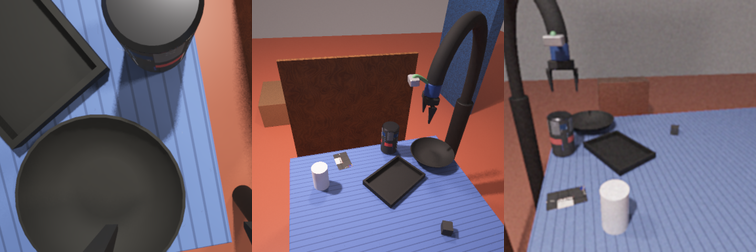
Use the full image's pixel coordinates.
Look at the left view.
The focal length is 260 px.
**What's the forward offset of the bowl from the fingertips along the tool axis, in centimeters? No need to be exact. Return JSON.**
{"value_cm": 14}

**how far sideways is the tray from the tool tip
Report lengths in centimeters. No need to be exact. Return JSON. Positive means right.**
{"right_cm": -15}

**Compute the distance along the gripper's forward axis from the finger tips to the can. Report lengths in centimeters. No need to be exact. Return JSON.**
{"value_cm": 3}

